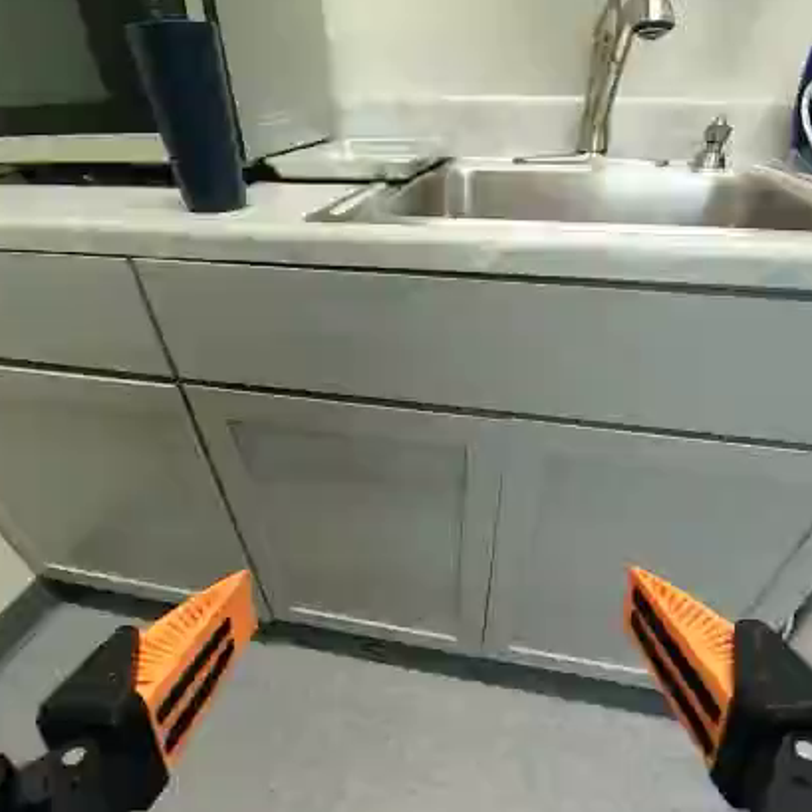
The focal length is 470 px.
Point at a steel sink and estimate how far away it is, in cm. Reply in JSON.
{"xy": [616, 195], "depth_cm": 79.8}
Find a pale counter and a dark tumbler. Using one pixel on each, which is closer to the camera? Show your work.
Pale counter: pixel (62, 219), depth ~ 54.4 cm
Dark tumbler: pixel (189, 112), depth ~ 48.5 cm
Compare the depths: 48.5 < 54.4
Closer to the camera: dark tumbler
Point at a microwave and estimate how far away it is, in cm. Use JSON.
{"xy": [30, 52], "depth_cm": 59.5}
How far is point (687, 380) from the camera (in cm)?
50.5
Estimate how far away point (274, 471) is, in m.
0.727
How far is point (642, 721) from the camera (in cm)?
89.8
